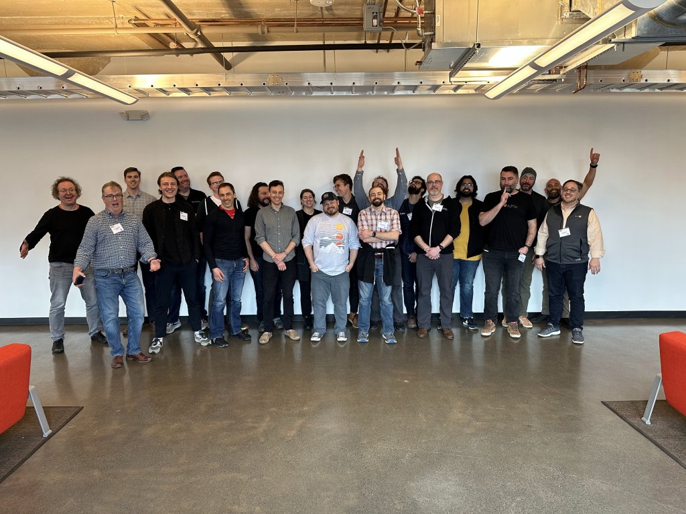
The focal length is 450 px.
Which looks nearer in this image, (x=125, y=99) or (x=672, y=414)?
(x=672, y=414)

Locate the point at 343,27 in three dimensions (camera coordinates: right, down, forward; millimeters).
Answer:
(4, -2577, 5027)

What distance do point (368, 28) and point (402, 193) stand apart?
5.92ft

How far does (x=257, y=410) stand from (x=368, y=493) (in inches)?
49.7

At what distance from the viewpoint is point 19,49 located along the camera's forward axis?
312cm

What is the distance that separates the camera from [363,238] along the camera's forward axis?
4.78m

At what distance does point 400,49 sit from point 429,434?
4.67m

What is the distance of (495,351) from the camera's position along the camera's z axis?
15.3 feet

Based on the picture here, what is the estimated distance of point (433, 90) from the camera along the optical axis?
5.08 metres

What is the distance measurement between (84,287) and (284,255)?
2.26 m

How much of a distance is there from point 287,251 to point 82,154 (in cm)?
311

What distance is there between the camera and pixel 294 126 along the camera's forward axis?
570cm

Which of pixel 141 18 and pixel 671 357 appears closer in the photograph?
pixel 671 357

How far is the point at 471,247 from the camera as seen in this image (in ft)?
17.1

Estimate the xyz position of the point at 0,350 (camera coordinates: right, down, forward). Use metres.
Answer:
(-2.23, 0.61, 2.92)

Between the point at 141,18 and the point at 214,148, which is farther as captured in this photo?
the point at 214,148

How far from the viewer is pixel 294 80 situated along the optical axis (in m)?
4.72

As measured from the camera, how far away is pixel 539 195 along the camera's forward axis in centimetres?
537

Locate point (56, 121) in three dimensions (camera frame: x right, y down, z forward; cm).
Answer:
(-362, -171, 565)

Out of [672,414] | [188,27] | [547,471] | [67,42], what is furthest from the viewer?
[67,42]

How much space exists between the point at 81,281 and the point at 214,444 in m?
2.10

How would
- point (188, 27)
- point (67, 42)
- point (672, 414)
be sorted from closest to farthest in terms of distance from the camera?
point (672, 414)
point (188, 27)
point (67, 42)

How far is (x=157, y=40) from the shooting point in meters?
5.23
